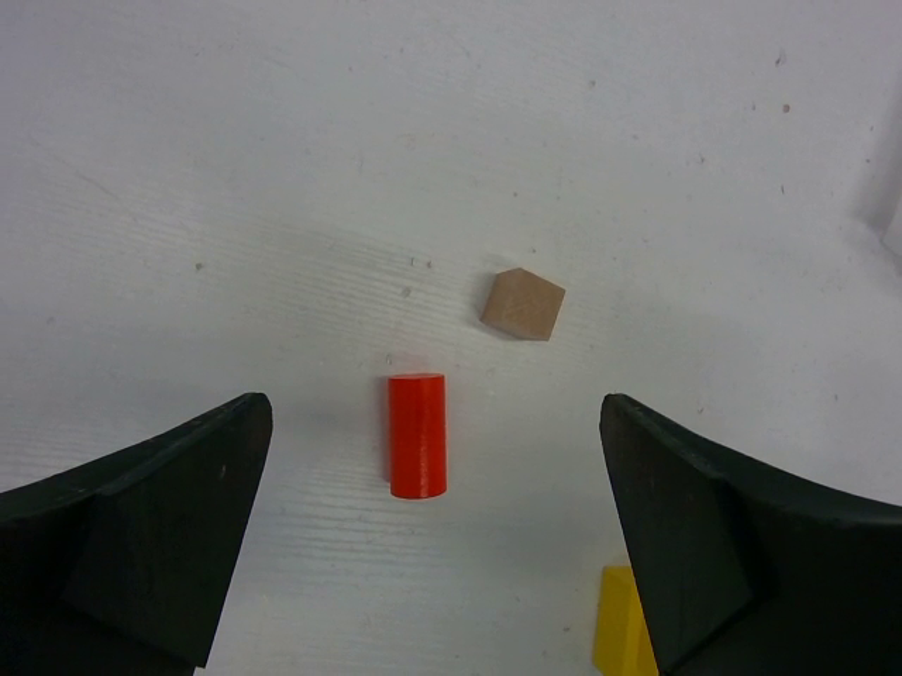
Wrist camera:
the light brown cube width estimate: 3.2 centimeters
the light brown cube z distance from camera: 23.6 centimeters
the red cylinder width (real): 2.4 centimeters
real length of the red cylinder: 5.1 centimeters
